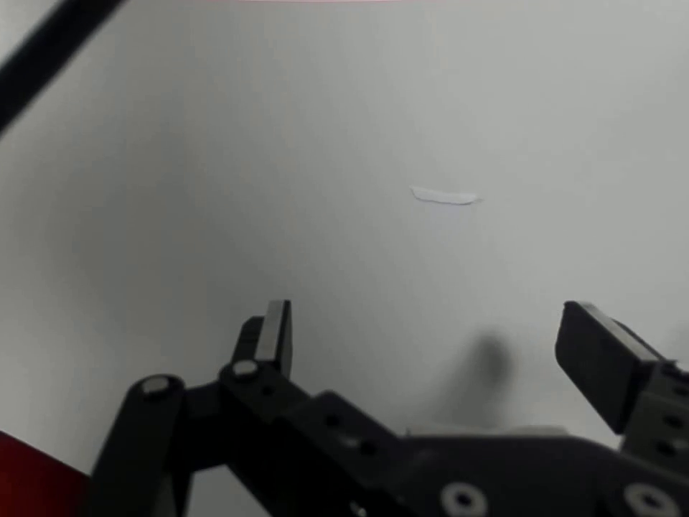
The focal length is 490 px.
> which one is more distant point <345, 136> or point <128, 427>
point <345, 136>
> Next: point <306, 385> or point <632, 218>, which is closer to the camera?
point <632, 218>
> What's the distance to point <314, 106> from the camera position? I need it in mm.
197 millimeters
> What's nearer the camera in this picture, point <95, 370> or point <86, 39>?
point <86, 39>
